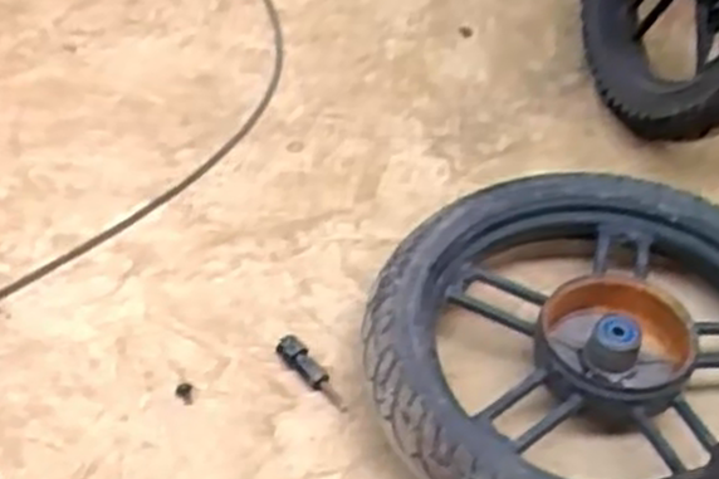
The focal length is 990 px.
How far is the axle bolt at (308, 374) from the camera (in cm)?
81.5
